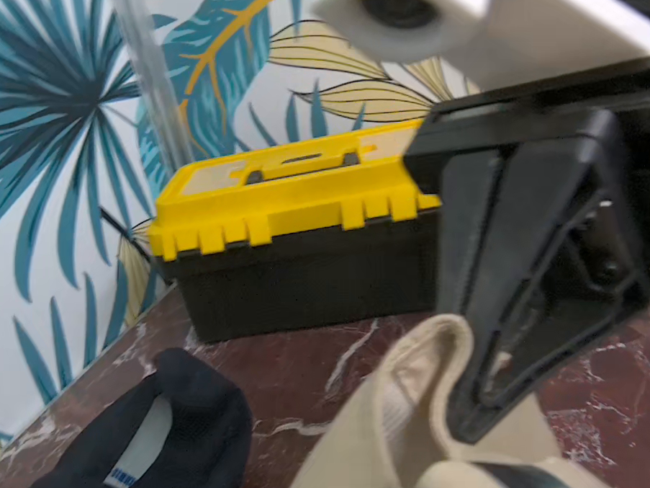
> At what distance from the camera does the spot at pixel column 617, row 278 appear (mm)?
151 mm
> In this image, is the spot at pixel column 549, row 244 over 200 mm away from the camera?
no
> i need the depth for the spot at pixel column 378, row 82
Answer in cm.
66.5 cm
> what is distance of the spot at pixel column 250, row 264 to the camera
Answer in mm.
539 mm
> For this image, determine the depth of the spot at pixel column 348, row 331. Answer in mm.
584 mm
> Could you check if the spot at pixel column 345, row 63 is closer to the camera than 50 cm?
no
